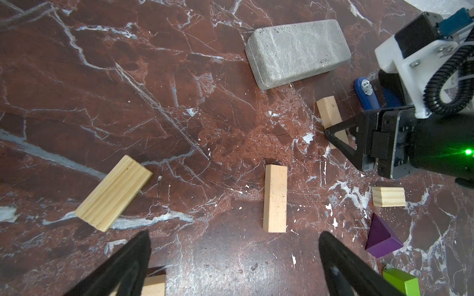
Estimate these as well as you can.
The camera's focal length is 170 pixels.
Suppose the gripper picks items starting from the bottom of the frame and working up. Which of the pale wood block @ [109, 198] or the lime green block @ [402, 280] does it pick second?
the pale wood block

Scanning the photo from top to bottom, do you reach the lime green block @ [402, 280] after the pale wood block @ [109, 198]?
yes

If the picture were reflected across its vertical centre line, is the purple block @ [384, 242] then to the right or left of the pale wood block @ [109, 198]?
left

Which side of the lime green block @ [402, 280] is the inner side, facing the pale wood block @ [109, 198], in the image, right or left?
left

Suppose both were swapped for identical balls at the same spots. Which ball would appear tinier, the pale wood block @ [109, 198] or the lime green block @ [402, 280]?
the lime green block

